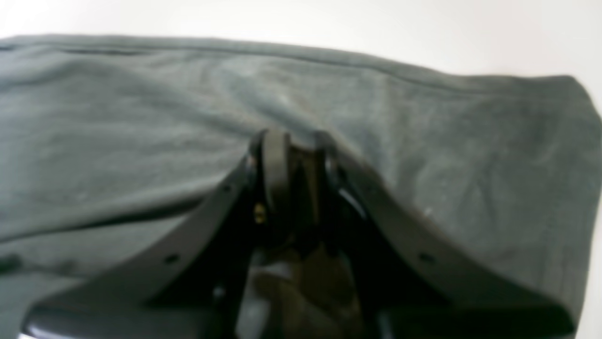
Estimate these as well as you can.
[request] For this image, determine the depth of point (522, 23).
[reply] 5.2 inches
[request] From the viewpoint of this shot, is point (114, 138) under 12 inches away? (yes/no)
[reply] yes
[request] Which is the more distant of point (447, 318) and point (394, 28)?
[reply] point (394, 28)
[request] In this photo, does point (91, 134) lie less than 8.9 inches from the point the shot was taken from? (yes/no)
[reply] yes
